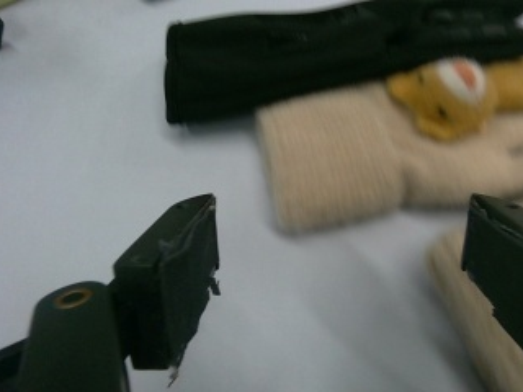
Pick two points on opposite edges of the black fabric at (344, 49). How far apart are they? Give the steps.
Physical span ≈ 19.0 cm
Edges: (166, 75), (518, 25)
Apparent span = √((518 − 166)² + (75 − 25)²) = 356 px
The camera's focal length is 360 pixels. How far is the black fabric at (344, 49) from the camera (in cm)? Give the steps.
Distance from the camera = focal length × physical span ÷ apparent span = 360 × 19.0 ÷ 356 = 19.2 cm
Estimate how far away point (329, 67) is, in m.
0.182
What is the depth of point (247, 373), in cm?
12.6
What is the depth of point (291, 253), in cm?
14.9
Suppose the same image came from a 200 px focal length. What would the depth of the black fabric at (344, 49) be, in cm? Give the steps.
Distance from the camera = focal length × physical span ÷ apparent span = 200 × 19.0 ÷ 356 = 10.7 cm
